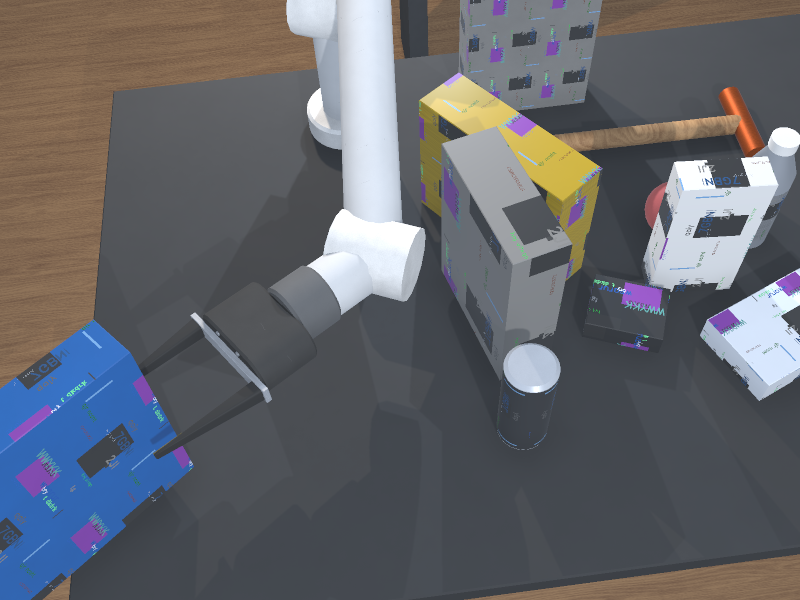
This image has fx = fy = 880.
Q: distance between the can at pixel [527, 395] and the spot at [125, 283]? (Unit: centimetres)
52.0 cm
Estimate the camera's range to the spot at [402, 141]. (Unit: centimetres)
117.3 cm
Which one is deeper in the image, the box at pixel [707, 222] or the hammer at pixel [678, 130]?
the hammer
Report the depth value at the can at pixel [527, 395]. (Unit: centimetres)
81.7 cm
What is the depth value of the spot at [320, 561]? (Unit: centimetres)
86.3 cm
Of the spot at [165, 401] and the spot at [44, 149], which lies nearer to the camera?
the spot at [165, 401]
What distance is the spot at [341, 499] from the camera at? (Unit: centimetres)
89.8 cm
